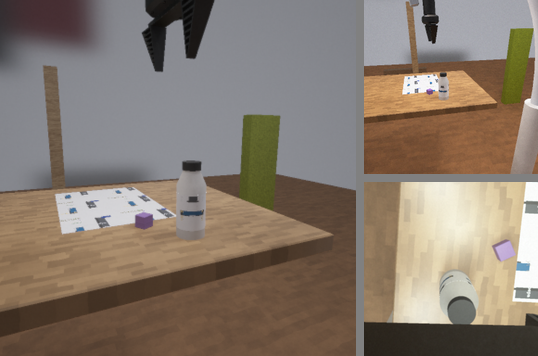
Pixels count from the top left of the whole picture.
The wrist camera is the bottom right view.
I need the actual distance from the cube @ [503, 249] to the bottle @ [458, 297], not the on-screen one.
0.119 m
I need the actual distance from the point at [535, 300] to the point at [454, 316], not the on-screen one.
0.180 m
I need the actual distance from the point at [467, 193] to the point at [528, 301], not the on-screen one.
0.188 m
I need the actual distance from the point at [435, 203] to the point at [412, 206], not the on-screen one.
0.034 m
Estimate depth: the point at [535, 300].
0.391 m
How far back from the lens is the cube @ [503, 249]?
0.350 m
